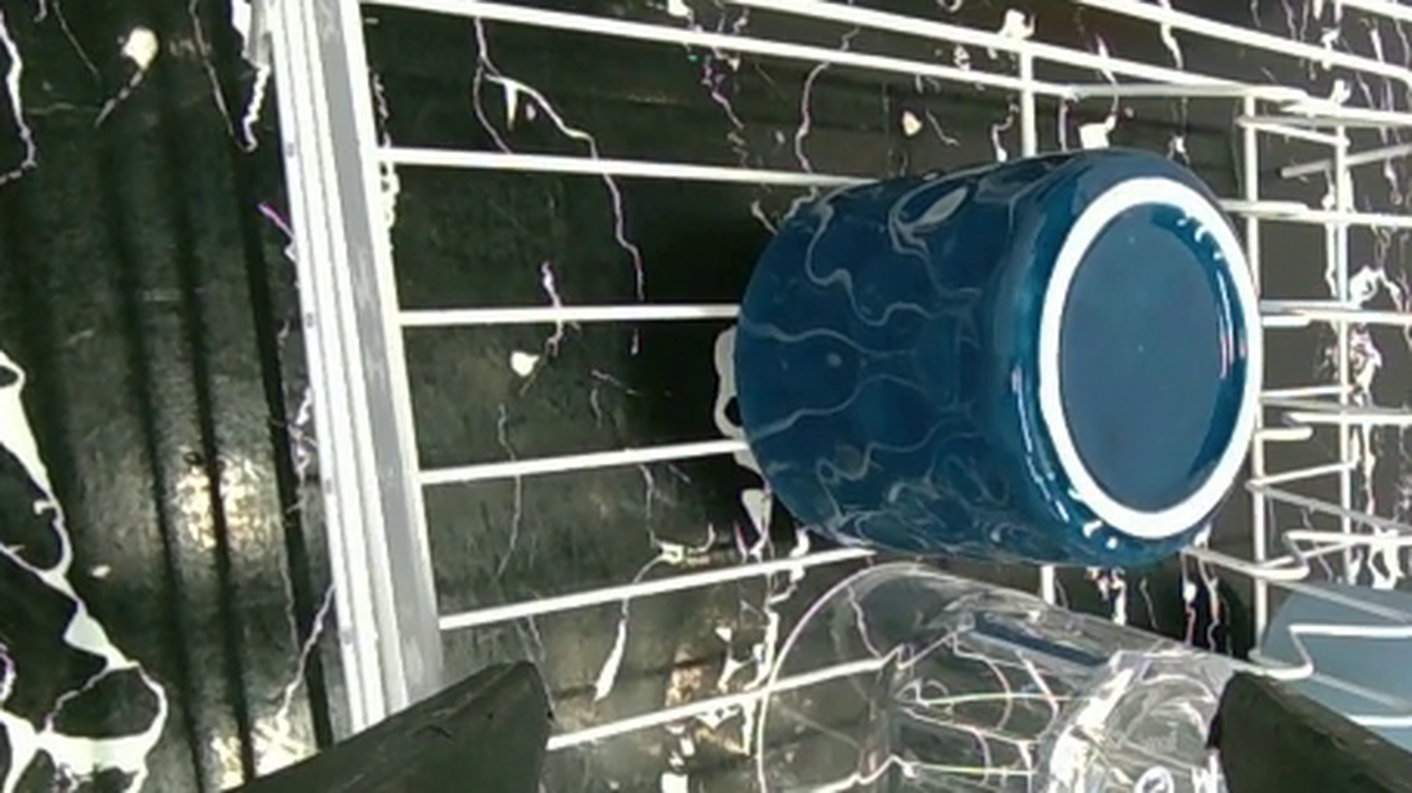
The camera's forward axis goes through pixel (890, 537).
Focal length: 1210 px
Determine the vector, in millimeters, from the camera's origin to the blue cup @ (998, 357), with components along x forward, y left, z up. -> [216, -19, 32]
